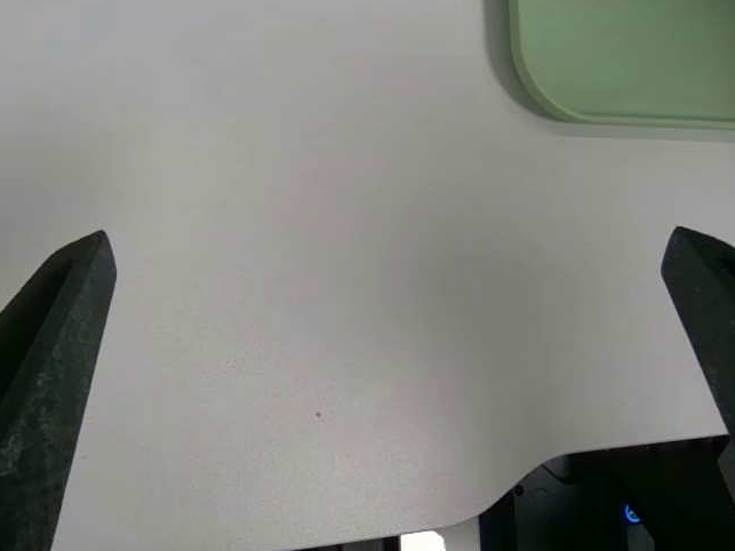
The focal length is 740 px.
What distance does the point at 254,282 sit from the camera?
11.13 inches

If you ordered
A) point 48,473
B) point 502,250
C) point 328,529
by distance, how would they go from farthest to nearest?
point 502,250 → point 328,529 → point 48,473

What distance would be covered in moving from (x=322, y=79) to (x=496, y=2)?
88 millimetres

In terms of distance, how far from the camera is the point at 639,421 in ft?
1.110

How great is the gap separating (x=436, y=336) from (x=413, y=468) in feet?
0.178

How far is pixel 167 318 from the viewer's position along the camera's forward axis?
0.271 meters

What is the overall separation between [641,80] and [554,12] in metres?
0.053

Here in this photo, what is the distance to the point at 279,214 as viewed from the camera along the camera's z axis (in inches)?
11.29

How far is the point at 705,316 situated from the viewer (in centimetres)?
11.6

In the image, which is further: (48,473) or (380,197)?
(380,197)

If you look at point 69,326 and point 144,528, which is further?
point 144,528

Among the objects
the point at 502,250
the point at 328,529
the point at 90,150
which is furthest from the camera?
the point at 502,250

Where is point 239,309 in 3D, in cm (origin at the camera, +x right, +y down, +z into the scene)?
(-4.9, 1.3, 28.0)

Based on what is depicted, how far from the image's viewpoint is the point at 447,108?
31.2 cm

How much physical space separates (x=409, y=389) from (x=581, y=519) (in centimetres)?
21.8

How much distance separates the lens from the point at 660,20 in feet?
1.144

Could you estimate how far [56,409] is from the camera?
0.094 metres

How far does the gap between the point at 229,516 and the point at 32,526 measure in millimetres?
199

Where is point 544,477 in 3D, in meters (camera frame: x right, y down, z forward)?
(0.107, 0.123, 0.454)

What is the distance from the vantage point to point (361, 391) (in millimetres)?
295

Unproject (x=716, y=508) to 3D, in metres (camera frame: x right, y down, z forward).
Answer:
(0.201, 0.135, 0.437)

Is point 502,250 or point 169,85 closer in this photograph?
point 169,85

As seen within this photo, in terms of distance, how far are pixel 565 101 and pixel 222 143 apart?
0.153 meters
